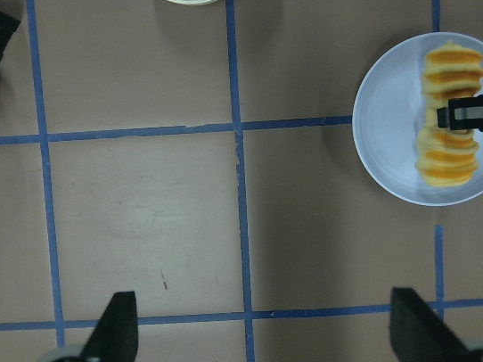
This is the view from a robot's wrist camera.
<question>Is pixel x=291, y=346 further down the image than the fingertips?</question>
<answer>Yes.</answer>
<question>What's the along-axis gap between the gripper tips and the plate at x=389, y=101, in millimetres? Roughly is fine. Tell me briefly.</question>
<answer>349 millimetres along the approach axis.</answer>
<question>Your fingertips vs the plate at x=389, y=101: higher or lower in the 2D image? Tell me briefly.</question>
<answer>The fingertips are lower in the 2D image.</answer>
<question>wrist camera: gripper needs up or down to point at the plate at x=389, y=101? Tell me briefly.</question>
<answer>Should be up.</answer>
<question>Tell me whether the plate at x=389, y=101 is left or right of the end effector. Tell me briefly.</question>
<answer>Going by the photo, right.</answer>
